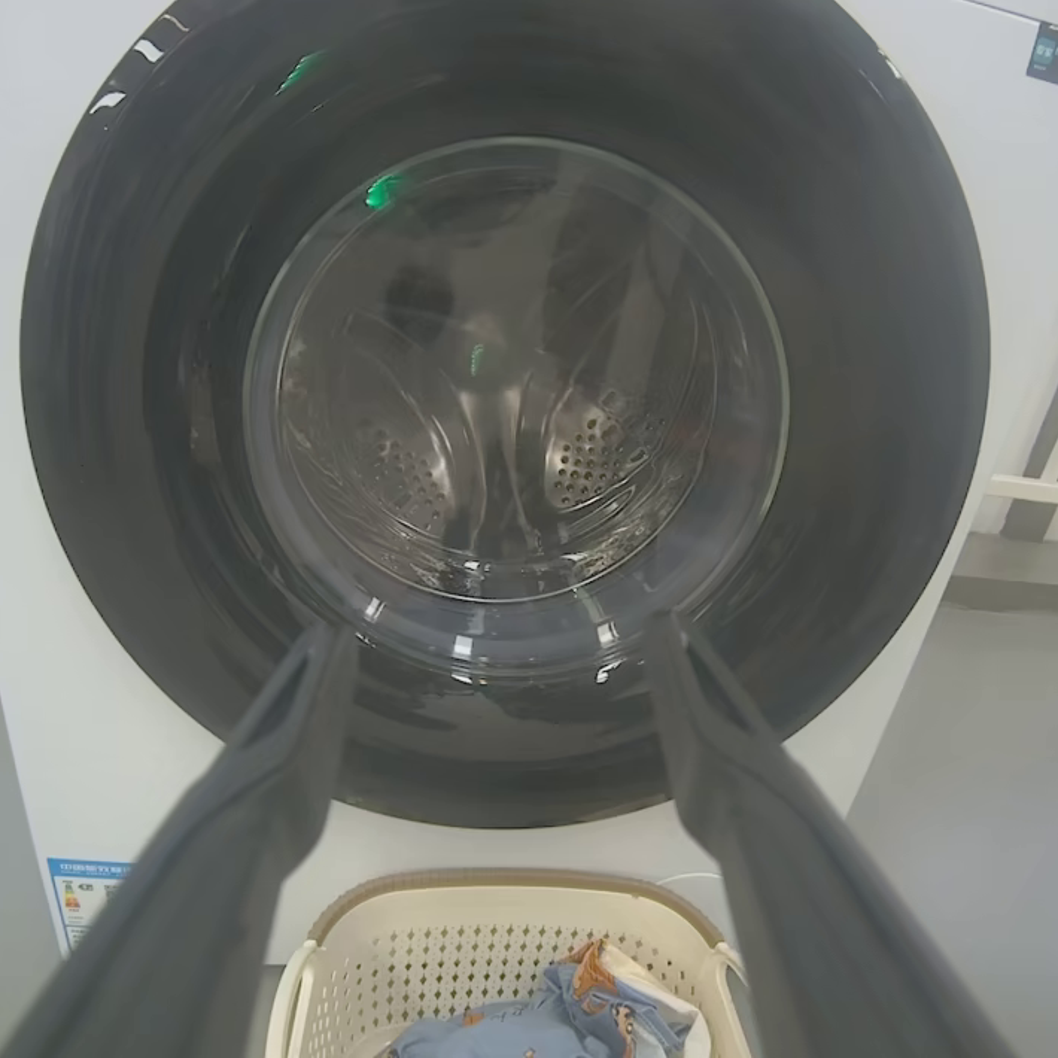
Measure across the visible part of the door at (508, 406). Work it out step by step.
Actual span ≈ 46.3 cm
Edge pixels: (26, 406), (984, 406)
Span in the image = 984 - 26 = 958 px
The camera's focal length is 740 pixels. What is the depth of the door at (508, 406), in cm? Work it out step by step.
Distance from the camera = focal length · actual span / span in the image = 740 · 46.3 / 958 = 35.8 cm
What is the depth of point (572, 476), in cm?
45.5
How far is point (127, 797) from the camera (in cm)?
46.9
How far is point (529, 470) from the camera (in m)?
0.452
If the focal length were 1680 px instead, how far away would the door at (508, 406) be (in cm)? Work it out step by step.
Distance from the camera = focal length · actual span / span in the image = 1680 · 46.3 / 958 = 81.2 cm
